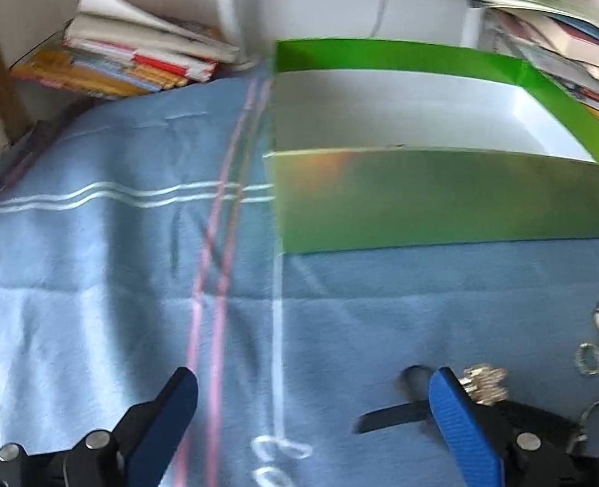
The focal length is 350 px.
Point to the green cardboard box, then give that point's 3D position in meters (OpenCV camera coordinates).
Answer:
(446, 202), at (0.079, -0.023, 0.175)

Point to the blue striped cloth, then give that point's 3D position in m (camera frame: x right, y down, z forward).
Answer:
(87, 271), at (-0.145, 0.015, 0.203)

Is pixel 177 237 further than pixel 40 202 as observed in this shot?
No

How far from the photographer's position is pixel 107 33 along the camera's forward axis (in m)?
0.288

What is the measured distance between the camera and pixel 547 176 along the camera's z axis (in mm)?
157

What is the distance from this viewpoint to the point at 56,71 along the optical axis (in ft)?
1.102

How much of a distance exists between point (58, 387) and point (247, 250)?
14.5cm

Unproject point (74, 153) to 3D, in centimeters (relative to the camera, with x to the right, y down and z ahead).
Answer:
(-25.4, -10.9, 32.0)

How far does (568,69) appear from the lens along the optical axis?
10.34 inches

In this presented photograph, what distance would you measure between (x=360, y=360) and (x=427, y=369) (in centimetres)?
3.4

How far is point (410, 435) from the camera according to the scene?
0.434 feet

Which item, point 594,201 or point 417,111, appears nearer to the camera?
point 594,201

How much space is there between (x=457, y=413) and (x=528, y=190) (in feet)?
0.476

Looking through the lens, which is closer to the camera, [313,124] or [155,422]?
[155,422]

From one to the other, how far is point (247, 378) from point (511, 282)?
0.537 feet

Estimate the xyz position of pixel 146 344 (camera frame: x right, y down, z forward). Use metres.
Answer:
(-0.083, 0.053, 0.167)

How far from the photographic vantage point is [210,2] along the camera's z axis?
417mm

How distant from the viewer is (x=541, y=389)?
137 millimetres

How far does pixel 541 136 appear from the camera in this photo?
0.935 feet
